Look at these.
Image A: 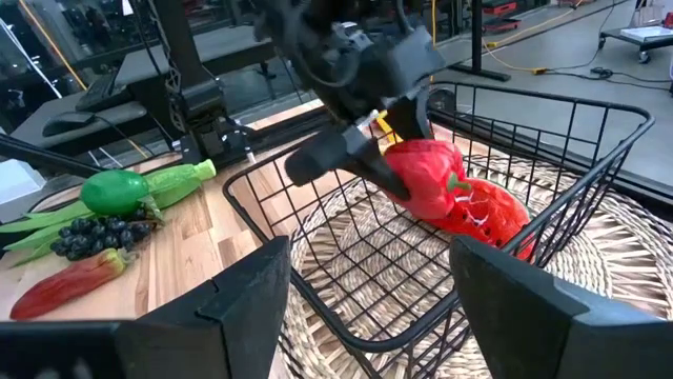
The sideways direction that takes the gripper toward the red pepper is left.
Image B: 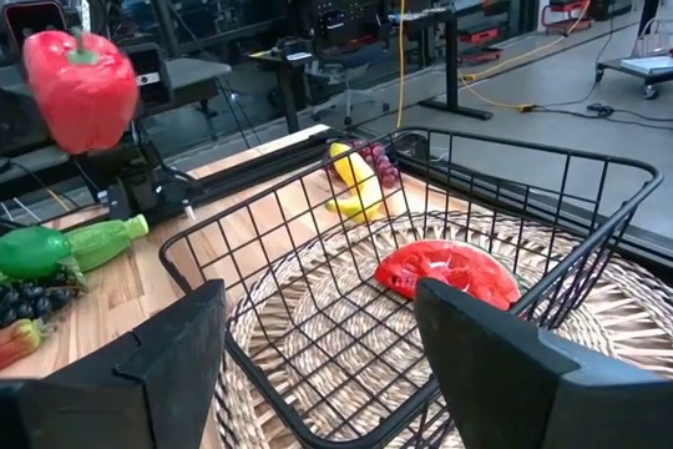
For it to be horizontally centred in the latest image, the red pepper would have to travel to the right.
